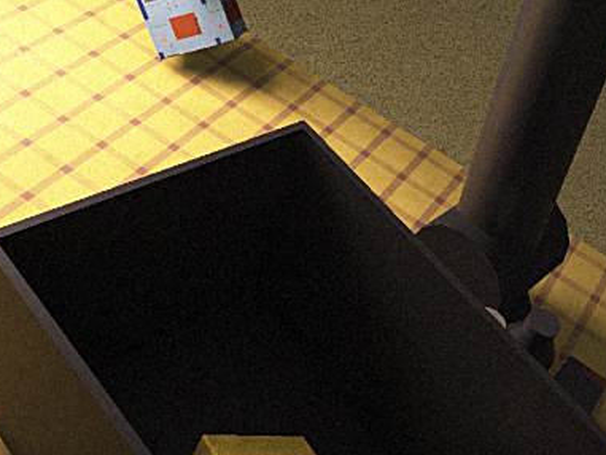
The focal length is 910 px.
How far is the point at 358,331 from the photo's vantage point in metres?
0.75

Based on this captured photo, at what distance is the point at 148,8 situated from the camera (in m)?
1.02

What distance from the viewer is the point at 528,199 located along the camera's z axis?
2.473 feet

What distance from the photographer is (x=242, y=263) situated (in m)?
0.81

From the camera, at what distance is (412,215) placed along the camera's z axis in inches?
39.18

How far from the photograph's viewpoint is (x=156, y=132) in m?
0.99

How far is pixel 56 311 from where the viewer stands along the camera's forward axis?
67.6 cm

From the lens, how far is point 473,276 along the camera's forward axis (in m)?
0.80

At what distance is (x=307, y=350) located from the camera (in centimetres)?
82.4
